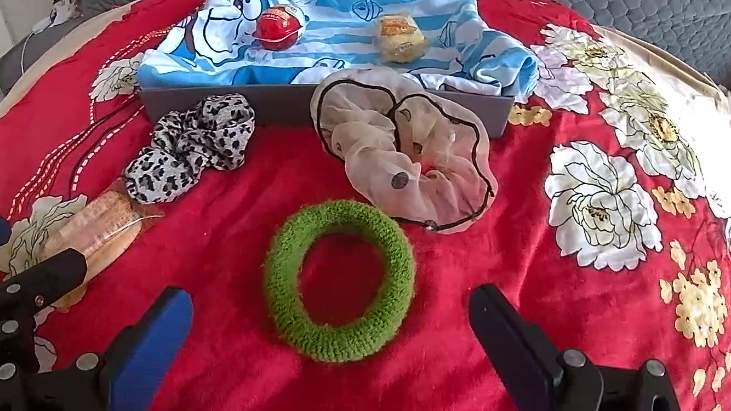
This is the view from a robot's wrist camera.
The span of the green scrunchie at column 361, row 338 from edge to edge is sixty-seven millimetres.
Between the bedspread at column 605, row 234 and the green scrunchie at column 361, row 338, the lens is nearest to the green scrunchie.
